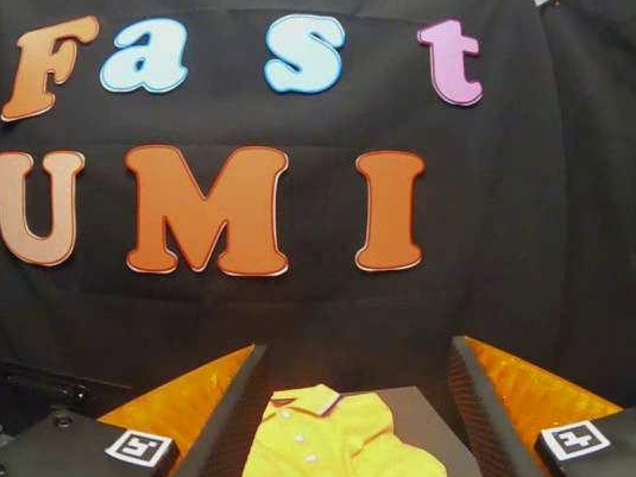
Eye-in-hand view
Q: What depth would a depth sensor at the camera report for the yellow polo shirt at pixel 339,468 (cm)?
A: 34.9 centimeters
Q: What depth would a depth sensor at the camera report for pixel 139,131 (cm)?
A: 87.6 centimeters
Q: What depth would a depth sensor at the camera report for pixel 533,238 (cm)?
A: 99.7 centimeters
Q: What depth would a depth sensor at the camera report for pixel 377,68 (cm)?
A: 94.8 centimeters
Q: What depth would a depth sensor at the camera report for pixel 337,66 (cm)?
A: 94.1 centimeters
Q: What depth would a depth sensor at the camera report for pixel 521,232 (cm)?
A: 99.2 centimeters
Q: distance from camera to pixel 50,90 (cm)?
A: 85.2 centimeters
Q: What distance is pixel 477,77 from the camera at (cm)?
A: 98.8 centimeters
